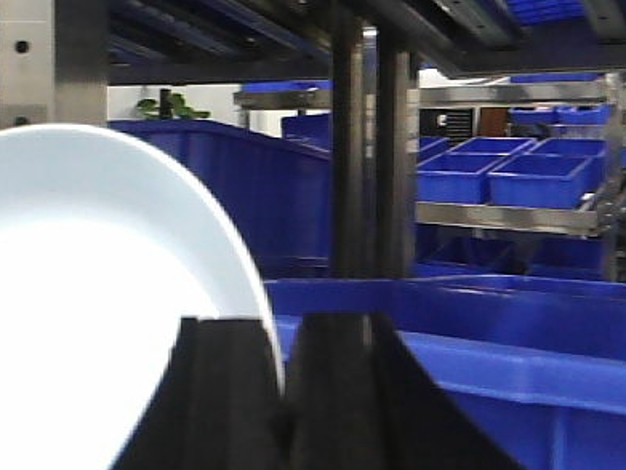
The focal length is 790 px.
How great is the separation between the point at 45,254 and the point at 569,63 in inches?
44.61

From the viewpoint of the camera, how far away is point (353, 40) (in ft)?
3.235

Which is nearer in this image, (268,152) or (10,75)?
(10,75)

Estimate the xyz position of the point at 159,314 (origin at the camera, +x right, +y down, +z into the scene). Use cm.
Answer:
(-3.9, 2.0, 20.4)

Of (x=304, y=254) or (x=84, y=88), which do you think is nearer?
(x=84, y=88)

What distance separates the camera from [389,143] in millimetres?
1054

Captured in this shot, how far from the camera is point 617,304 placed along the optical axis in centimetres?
68.9

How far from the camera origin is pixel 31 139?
0.220 m

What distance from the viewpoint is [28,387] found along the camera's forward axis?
0.688 ft

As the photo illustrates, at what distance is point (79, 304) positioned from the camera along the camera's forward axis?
0.213m

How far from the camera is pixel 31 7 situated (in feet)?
1.597

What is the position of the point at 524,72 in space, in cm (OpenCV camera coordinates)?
(32.5, -25.1, 121.7)

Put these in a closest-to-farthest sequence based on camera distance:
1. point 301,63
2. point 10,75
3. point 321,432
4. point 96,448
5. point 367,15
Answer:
point 321,432
point 96,448
point 10,75
point 367,15
point 301,63

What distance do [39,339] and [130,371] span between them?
2.9 centimetres

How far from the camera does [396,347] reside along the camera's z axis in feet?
0.354

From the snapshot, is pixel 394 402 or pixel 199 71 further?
pixel 199 71

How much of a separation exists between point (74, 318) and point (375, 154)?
0.867 meters

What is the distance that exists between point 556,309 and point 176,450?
2.178 feet

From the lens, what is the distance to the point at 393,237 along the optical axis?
1.063 meters

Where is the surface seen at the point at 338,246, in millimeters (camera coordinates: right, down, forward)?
(33, 15, 1032)

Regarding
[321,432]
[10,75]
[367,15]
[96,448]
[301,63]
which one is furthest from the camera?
[301,63]

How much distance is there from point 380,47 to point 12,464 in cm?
88.0

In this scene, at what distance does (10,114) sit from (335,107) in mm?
561
